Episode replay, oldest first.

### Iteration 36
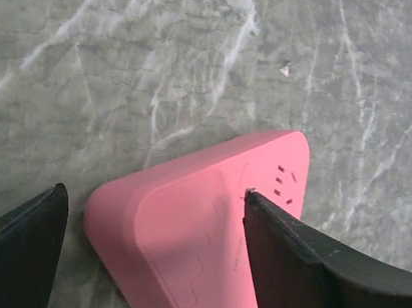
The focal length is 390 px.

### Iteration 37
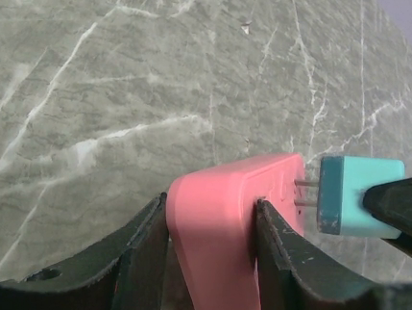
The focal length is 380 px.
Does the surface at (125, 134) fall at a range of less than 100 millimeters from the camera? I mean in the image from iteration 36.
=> no
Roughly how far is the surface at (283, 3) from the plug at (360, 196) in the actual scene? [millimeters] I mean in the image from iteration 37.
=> Roughly 247 millimeters.
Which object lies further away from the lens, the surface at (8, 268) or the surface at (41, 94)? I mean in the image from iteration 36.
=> The surface at (41, 94) lies farther out.
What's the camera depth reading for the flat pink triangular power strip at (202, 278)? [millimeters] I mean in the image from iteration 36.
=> Around 155 millimeters.
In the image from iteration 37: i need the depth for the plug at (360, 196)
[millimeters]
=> Close to 193 millimeters.
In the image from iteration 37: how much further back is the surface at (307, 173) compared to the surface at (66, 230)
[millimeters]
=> 146 millimeters more distance.
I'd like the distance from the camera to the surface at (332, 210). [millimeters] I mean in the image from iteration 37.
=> That's 194 millimeters.
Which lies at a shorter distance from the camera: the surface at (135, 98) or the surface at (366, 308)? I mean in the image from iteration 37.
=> It looks like the surface at (366, 308) is nearer.
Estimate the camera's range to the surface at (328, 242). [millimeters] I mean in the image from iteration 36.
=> The camera is 98 millimeters from the surface at (328, 242).
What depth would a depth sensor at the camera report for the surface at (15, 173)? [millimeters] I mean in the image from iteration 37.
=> The surface at (15, 173) sits about 156 millimeters away.
